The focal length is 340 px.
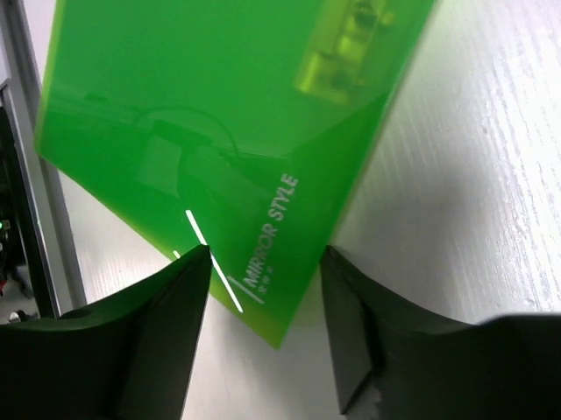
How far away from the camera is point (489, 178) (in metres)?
0.12

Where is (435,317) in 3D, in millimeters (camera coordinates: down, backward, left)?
(23, -77, -35)

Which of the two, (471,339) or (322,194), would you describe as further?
(322,194)

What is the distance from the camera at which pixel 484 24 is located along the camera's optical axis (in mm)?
112

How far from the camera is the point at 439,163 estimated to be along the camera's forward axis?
0.401 feet

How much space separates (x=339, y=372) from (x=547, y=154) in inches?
3.78

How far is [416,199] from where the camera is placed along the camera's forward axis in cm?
12.7

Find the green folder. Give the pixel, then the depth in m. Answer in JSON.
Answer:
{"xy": [219, 114], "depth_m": 0.164}

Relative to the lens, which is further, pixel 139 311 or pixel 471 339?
pixel 139 311

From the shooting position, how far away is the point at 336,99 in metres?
0.14

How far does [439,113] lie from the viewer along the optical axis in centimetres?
12.1

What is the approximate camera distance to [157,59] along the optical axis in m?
0.18

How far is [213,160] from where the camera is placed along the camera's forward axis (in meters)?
0.17

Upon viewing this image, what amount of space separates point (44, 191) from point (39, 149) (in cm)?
3.1

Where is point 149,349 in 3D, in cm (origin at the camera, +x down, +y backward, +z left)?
(3.2, -8.1, 3.1)

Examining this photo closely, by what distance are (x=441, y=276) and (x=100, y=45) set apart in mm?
221

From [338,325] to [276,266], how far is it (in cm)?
5.0

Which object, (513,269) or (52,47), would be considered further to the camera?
(52,47)
